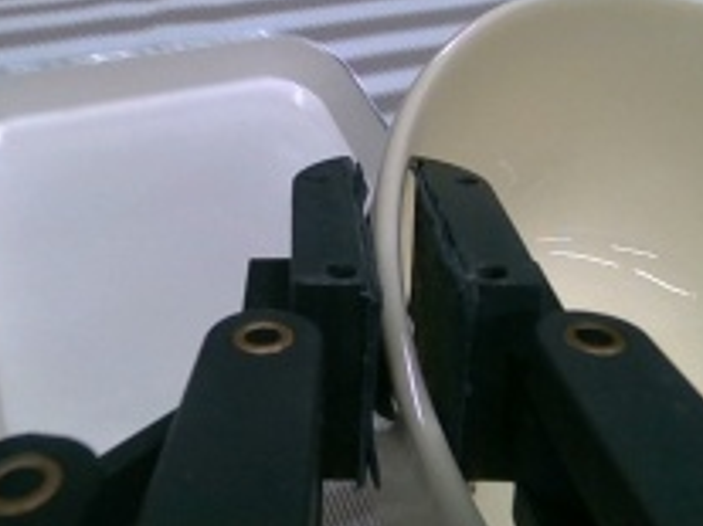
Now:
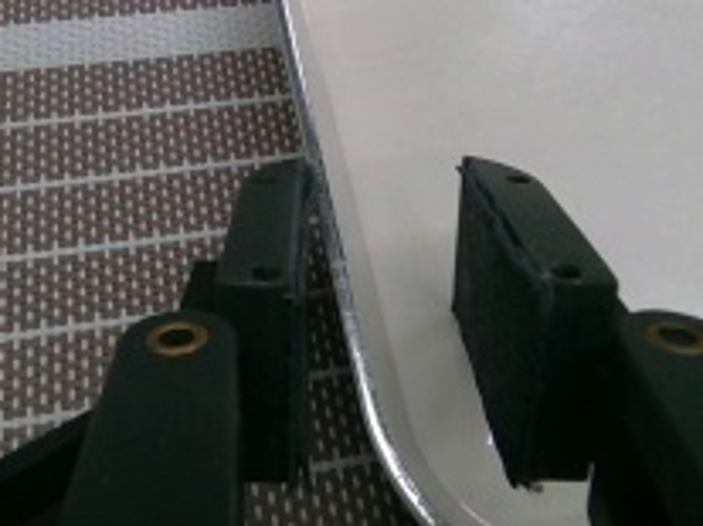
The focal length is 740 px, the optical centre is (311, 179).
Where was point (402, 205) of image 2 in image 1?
[17, 309]
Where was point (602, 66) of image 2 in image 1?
[151, 212]
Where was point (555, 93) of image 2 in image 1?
[119, 232]
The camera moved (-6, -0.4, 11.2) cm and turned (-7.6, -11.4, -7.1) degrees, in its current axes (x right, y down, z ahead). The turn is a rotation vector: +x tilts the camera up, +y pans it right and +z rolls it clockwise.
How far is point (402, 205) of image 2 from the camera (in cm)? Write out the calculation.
Match in image 1: (17, 309)
Lens distortion: small
Without the rotation = (17, 309) rotated by (7.6, 11.4, 7.1) degrees = (172, 179)
Shift in x = 172 - 402 = -230 px
Pixels from centre = 172 - 311 = -139 px
Depth = (focal length · move right - pixels from centre · move ahead) / shift = (740 · (-6) - (-139) · 11.2) / (-230) = (-4440 - (-1556.8)) / (-230) = -2883.2 / (-230) = 12.5 cm
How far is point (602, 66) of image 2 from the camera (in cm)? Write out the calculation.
Match in image 1: (151, 212)
Lens distortion: small
Without the rotation = (151, 212) rotated by (7.6, 11.4, 7.1) degrees = (303, 103)
Shift in x = 303 - 602 = -299 px
Pixels from centre = 303 - 311 = -8 px
Depth = (focal length · move right - pixels from centre · move ahead) / shift = (740 · (-6) - (-8) · 11.2) / (-299) = (-4440 - (-89.6)) / (-299) = -4350.4 / (-299) = 14.5 cm
